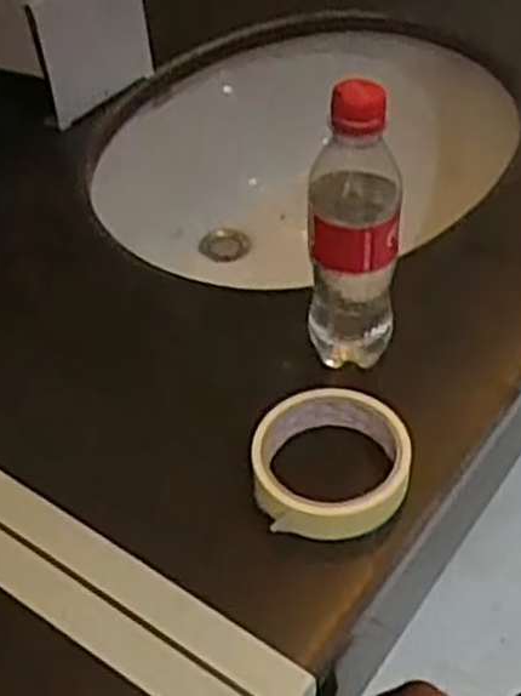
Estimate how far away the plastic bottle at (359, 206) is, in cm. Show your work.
Edges: (358, 76), (358, 367)
Physical size ~ 17.4 cm
Apparent size = 367 - 76 = 291 px
Focal length ~ 940 px
Depth = focal length * physical size / apparent size = 940 * 17.4 / 291 = 56.2 cm
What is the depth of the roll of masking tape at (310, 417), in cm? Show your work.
Edges: (249, 457), (413, 457)
Physical size ~ 9.6 cm
Apparent size = 413 - 249 = 164 px
Depth = focal length * physical size / apparent size = 940 * 9.6 / 164 = 55.0 cm
